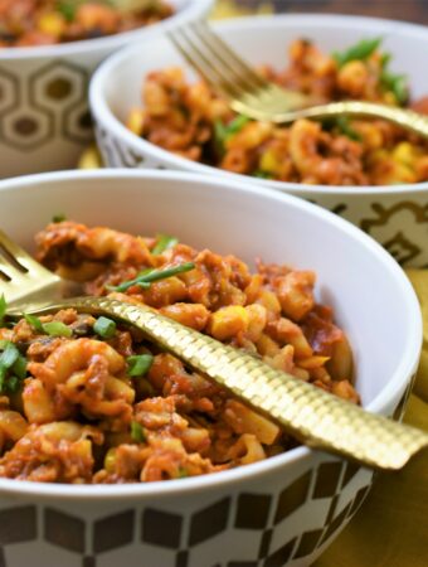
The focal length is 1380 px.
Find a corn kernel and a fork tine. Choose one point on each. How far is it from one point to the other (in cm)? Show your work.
Corn kernel: at (228, 321), depth ≈ 35.3 cm
Fork tine: at (215, 63), depth ≈ 50.9 cm
Difference across the image ≈ 9.1 cm
Depth difference = 50.9 - 35.3 = 15.6 cm
Total distance = sqrt(difference across the image^2 + depth difference^2) = sqrt(9.1^2 + 15.6^2) = 18.1 cm
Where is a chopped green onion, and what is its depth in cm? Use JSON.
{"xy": [154, 276], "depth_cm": 36.6}
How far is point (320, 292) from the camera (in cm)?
39.8
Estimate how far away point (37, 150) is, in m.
0.504
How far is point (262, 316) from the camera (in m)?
0.363
